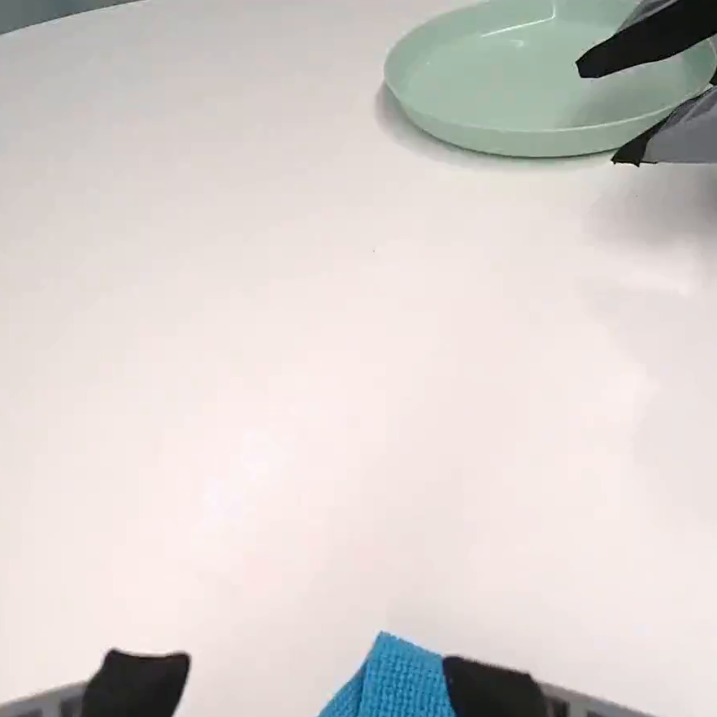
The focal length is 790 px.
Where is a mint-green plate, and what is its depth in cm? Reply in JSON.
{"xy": [484, 78], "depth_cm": 45.9}
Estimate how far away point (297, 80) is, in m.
0.501
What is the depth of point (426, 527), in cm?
26.2
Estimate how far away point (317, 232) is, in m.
0.385
